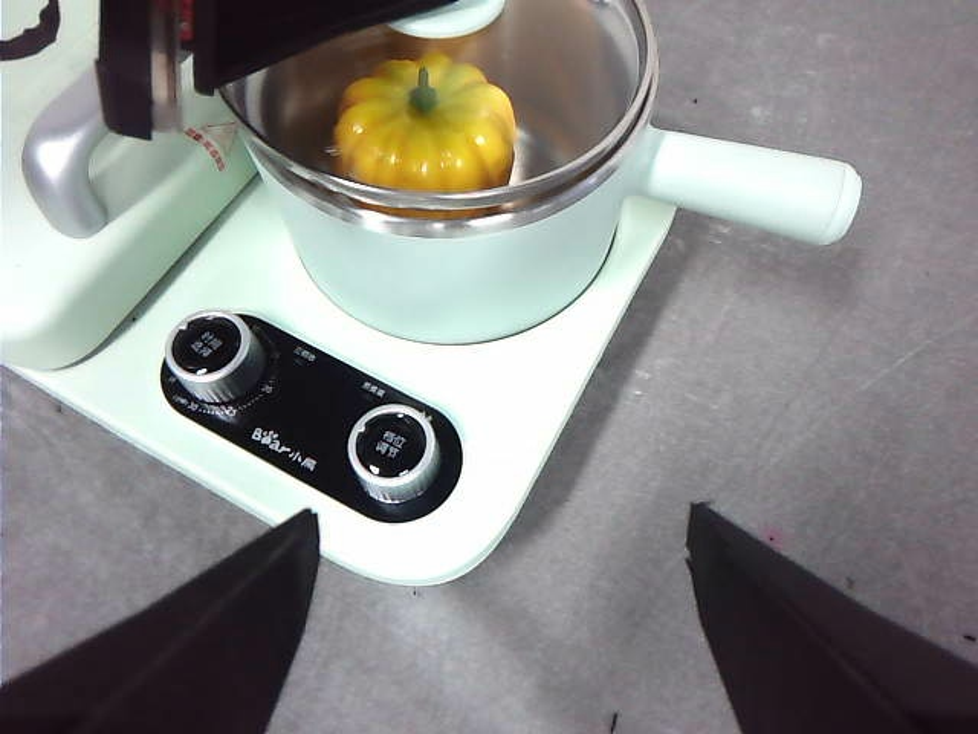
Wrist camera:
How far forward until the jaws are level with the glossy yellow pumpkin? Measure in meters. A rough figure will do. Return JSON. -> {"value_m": 0.19}
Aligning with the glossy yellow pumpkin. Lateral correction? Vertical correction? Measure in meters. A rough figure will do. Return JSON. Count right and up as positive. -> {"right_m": -0.03, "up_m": 0.06}
